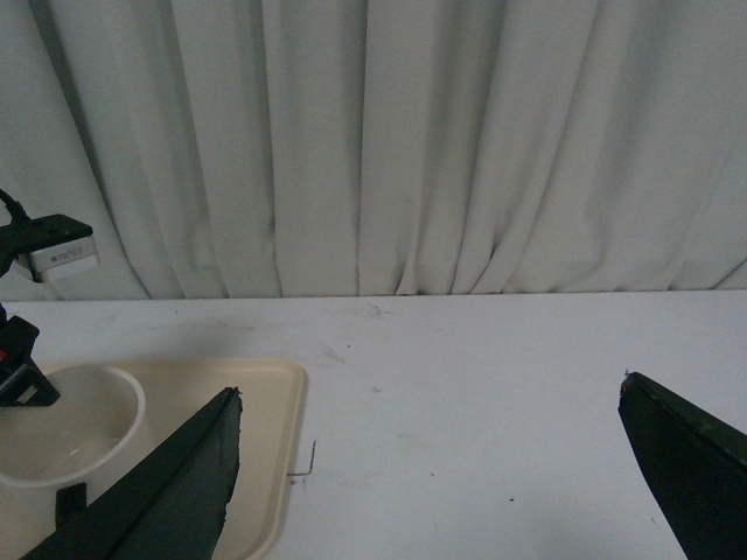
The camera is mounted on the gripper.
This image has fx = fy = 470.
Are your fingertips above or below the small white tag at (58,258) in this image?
below
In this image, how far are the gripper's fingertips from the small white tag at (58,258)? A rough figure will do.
approx. 12 in
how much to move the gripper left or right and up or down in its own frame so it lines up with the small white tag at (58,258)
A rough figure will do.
9 in left / 3 in down
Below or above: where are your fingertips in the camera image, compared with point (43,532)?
above
